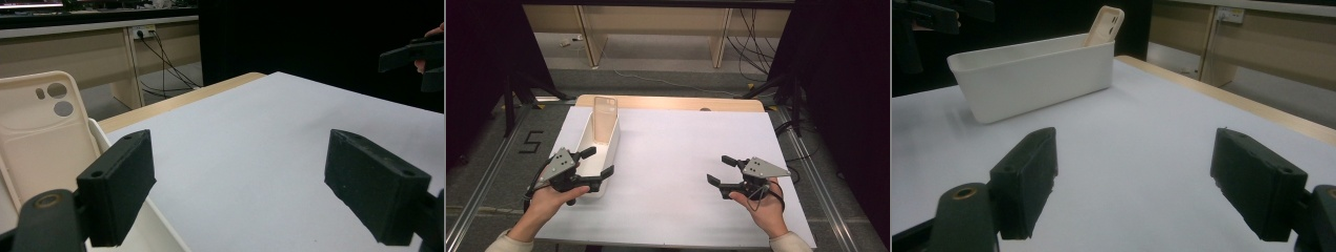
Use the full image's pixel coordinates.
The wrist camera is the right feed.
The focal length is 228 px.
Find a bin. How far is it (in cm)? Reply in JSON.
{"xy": [1036, 79], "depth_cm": 36.9}
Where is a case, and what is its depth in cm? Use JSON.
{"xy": [1106, 24], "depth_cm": 45.7}
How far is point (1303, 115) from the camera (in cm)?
164.7
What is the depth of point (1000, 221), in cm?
7.1
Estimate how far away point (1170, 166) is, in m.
0.286
